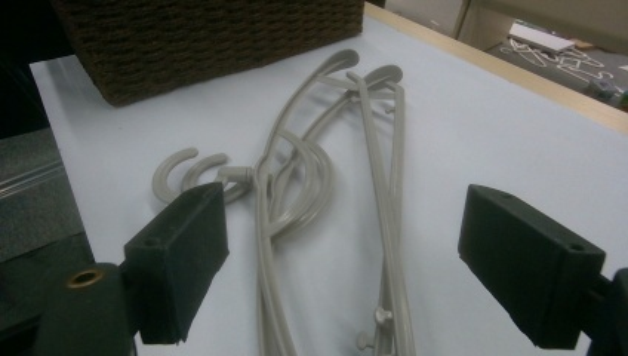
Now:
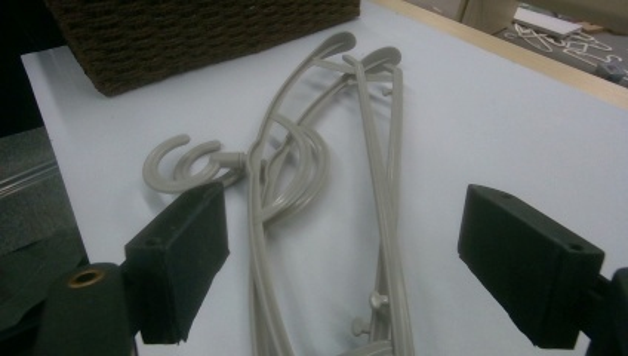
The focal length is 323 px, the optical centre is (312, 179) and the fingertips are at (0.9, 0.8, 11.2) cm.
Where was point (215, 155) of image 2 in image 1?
[223, 169]
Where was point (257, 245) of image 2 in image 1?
[265, 259]
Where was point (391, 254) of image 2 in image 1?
[395, 270]
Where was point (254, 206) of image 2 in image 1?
[261, 221]
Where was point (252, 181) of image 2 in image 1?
[259, 196]
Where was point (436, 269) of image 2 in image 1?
[436, 283]
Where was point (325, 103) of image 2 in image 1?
[328, 118]
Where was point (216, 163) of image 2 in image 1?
[225, 178]
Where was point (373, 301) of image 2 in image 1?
[378, 316]
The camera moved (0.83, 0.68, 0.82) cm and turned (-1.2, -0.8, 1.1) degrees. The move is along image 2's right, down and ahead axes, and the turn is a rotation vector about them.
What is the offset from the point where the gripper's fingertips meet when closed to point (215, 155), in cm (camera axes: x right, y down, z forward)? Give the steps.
Same point in image 1: (223, 169)
Lens distortion: small
Without the rotation = (223, 169) rotated by (1.2, 0.8, -1.1) degrees = (228, 164)
Parallax in x = 228 - 215 = 13 px
Pixels from centre = 228 - 312 = -84 px
Depth = (focal length * move right - pixels from centre * move ahead) / parallax = (323 * 0.83 - (-84) * 0.82) / 13 = (268.09 - (-68.88)) / 13 = 336.97 / 13 = 25.9 cm
Right of the camera = (x - centre x) * depth / focal length = (215 - 312) * 25.9 / 323 = -7.8 cm
Down from the camera = (y - centre y) * depth / focal length = (155 - 179) * 25.9 / 323 = -1.9 cm
Offset = (right, down, depth) - fingertips = (-7.8, -1.9, 25.9) - (0.9, 0.8, 11.2) = (-8.7, -2.7, 14.7) cm
Is that point where the fingertips would close? no
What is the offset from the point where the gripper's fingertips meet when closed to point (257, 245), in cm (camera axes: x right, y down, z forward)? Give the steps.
Same point in image 1: (265, 259)
Lens distortion: small
Without the rotation = (265, 259) rotated by (1.2, 0.8, -1.1) degrees = (271, 253)
Parallax in x = 271 - 257 = 14 px
Pixels from centre = 271 - 312 = -41 px
Depth = (focal length * move right - pixels from centre * move ahead) / parallax = (323 * 0.83 - (-41) * 0.82) / 14 = (268.09 - (-33.62)) / 14 = 301.71 / 14 = 21.6 cm
Right of the camera = (x - centre x) * depth / focal length = (257 - 312) * 21.6 / 323 = -3.7 cm
Down from the camera = (y - centre y) * depth / focal length = (245 - 179) * 21.6 / 323 = 4.4 cm
Offset = (right, down, depth) - fingertips = (-3.7, 4.4, 21.6) - (0.9, 0.8, 11.2) = (-4.6, 3.6, 10.4) cm
Is that point where the fingertips would close? no
